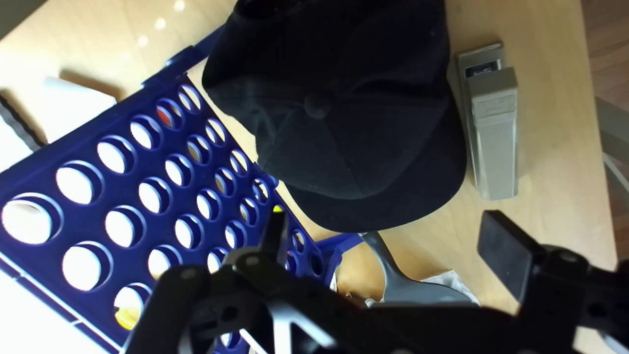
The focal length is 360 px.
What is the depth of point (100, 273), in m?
0.197
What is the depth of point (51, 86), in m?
0.392
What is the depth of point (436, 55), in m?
0.235
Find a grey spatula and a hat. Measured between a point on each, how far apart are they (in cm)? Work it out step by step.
Grey spatula: pixel (413, 285), depth ≈ 41.8 cm
Hat: pixel (354, 123), depth ≈ 22.8 cm
Difference across the image ≈ 18.1 cm
Depth difference = 41.8 − 22.8 = 19.0 cm
Straight-line distance = √(difference across the image² + depth difference²) = √(18.1² + 19.0²) = 26.2 cm
